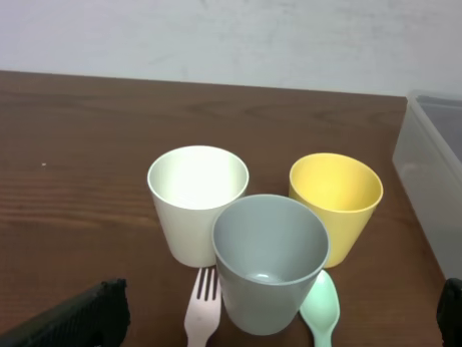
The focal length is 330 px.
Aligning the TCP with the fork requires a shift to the left.
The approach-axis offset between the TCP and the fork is 11.3cm.
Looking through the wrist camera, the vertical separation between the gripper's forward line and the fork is 12.6cm down.
